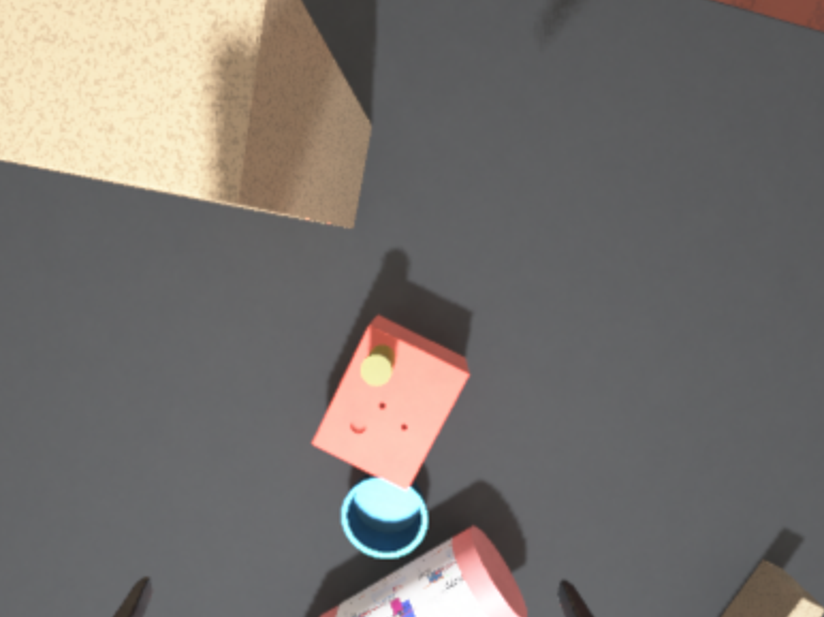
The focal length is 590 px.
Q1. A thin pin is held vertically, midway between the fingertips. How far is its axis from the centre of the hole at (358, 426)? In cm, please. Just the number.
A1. 5

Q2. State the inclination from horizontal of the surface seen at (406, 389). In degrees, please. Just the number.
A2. 0

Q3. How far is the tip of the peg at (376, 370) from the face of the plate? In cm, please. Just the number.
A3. 4

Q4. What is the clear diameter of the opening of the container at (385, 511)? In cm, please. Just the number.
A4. 5

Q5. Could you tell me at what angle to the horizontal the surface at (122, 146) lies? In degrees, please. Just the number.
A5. 0

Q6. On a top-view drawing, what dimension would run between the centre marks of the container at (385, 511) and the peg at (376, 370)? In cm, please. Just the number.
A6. 11

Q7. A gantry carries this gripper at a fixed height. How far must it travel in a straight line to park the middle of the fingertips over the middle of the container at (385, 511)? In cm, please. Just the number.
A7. 11

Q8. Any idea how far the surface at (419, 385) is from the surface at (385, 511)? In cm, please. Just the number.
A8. 12

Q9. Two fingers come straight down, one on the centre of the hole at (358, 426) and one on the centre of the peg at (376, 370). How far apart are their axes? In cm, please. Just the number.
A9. 5

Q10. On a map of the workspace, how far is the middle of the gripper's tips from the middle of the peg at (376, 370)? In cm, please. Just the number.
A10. 2

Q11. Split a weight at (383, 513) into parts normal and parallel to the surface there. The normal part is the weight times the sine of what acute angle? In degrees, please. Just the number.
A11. 90

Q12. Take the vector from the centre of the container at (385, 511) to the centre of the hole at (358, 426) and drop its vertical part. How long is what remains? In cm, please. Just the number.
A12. 7

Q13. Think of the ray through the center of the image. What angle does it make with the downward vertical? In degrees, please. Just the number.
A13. 6

